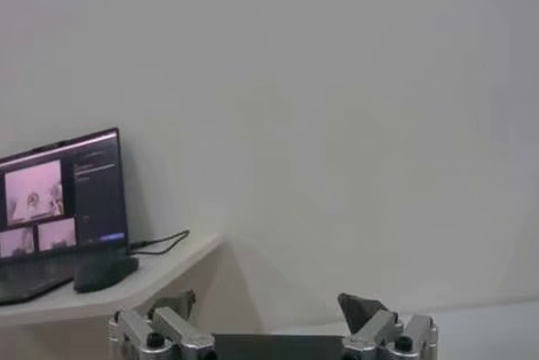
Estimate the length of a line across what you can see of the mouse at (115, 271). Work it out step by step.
True size ≈ 8.7 cm
Endpoints: (75, 281), (138, 267)
Size in pixels = sqrt((138 - 75)^2 + (281 - 267)^2) = 65 px
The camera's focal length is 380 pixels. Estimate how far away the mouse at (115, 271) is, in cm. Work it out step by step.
Distance from the camera = focal length * true size / size in pixels = 380 * 8.7 / 65 = 50.9 cm
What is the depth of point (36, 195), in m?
0.797
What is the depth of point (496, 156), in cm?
62.9
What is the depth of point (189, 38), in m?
0.719
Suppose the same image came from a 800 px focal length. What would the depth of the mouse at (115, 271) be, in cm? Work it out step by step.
Distance from the camera = focal length * true size / size in pixels = 800 * 8.7 / 65 = 107.1 cm
